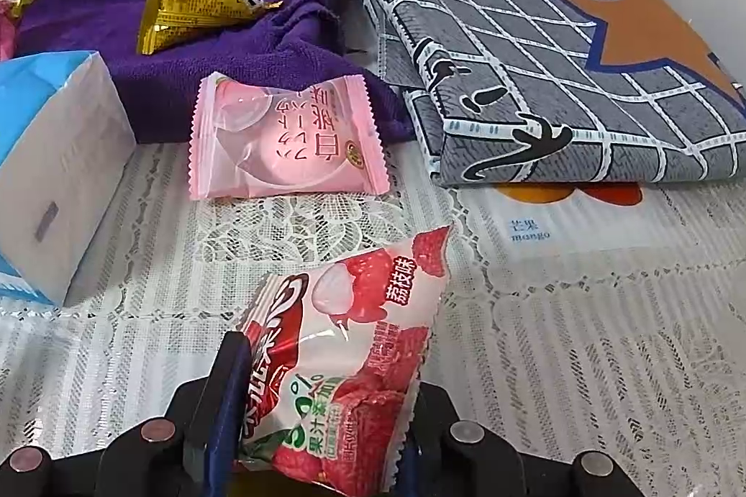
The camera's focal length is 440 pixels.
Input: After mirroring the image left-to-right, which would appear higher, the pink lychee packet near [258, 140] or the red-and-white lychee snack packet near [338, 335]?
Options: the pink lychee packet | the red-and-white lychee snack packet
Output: the pink lychee packet
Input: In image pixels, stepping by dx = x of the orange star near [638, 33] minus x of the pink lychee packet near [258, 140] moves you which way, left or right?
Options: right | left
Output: right
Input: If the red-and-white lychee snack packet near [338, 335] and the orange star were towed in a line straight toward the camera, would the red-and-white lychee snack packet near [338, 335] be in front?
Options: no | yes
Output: yes
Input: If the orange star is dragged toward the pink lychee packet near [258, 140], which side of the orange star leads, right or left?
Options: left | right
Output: left
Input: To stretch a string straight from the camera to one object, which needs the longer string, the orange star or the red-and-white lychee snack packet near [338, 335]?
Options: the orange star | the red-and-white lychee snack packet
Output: the orange star
